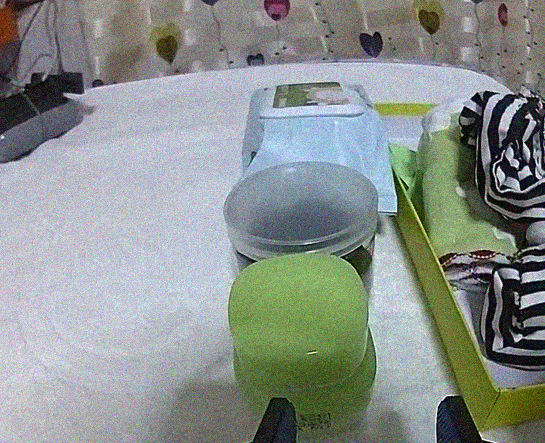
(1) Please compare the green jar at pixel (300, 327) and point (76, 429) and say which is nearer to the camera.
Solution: The green jar at pixel (300, 327)
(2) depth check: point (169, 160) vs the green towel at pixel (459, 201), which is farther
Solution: Point (169, 160)
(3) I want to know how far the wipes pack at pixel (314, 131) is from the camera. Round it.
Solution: Approximately 24 cm
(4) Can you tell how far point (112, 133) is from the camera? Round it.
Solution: Approximately 46 cm
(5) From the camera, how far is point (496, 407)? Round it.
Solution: Approximately 13 cm
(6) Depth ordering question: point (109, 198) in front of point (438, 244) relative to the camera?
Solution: No
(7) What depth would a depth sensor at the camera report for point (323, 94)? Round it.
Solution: Approximately 28 cm
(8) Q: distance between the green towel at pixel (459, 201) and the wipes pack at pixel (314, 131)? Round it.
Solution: Approximately 9 cm
